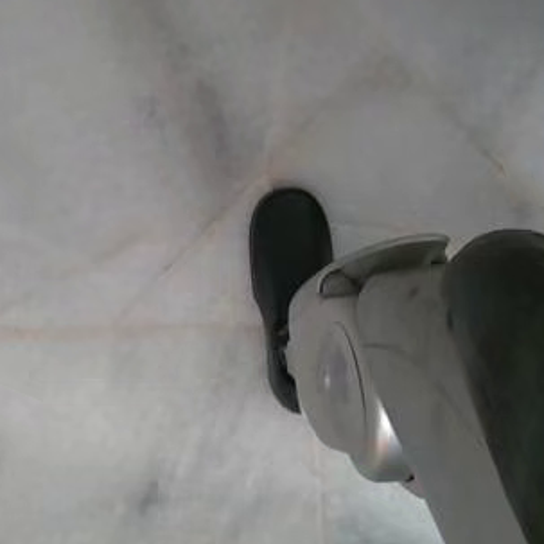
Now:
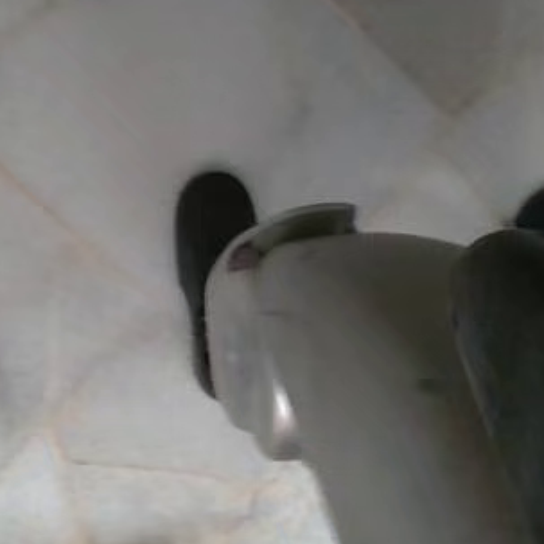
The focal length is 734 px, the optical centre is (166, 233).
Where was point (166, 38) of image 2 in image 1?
out of view
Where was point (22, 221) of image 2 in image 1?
out of view
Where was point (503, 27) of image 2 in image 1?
out of view
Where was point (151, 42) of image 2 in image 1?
out of view
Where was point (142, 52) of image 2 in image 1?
out of view
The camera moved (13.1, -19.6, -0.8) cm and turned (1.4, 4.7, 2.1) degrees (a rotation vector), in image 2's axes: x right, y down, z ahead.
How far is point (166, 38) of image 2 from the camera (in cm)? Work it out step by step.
Match in image 1: out of view, so can't triangulate
Depth ≈ 57.6 cm
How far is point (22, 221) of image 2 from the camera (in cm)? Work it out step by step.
Match in image 1: out of view, so can't triangulate
Depth ≈ 59.0 cm
